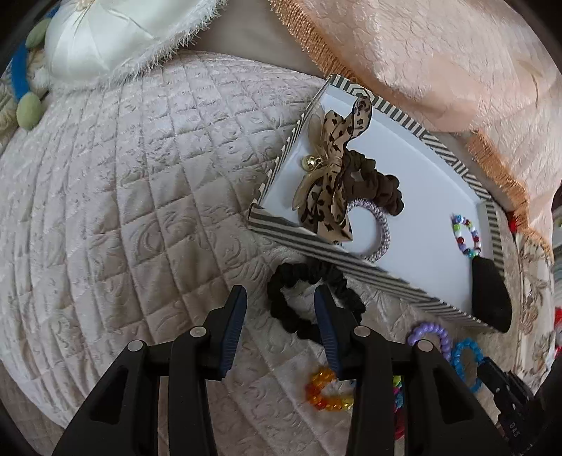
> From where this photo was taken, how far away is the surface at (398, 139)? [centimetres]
24.2 centimetres
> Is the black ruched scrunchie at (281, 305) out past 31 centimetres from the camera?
No
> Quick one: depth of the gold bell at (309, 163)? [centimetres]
17.1 centimetres
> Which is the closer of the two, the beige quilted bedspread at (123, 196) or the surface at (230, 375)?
The surface at (230, 375)
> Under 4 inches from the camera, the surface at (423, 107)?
No
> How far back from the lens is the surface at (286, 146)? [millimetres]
141 millimetres
